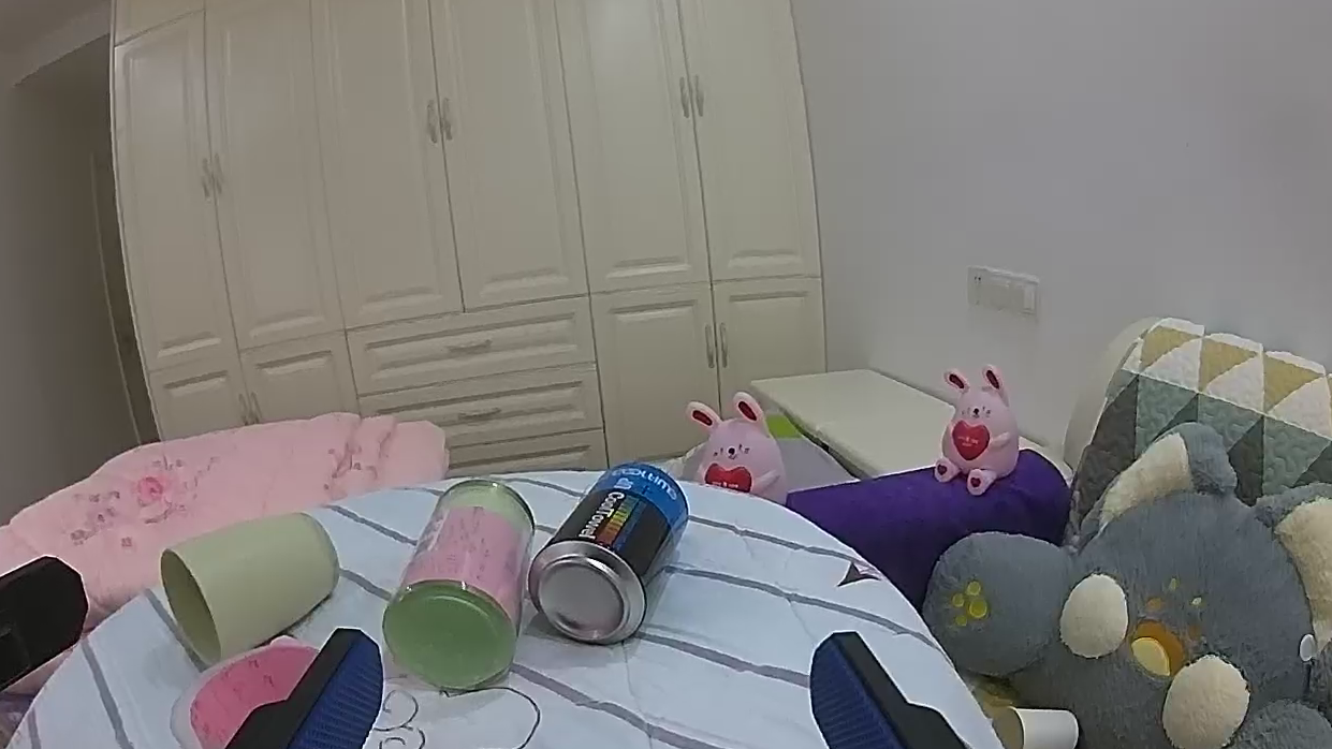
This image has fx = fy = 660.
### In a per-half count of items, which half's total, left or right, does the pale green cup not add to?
right

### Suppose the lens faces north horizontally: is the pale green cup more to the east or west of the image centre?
west

